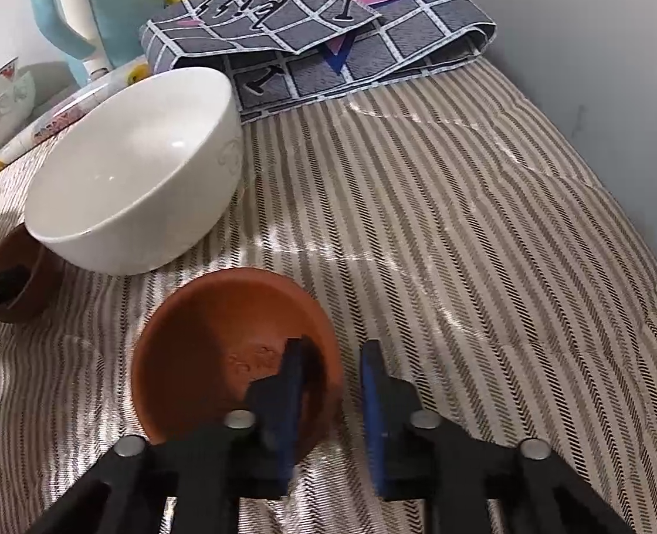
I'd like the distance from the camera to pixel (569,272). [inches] 5.3 inches
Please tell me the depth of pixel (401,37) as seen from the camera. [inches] 8.6 inches
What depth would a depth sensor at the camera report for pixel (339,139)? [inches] 7.9 inches
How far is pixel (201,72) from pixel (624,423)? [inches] 10.1 inches
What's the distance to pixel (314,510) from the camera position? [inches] 4.1 inches
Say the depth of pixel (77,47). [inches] 9.8 inches
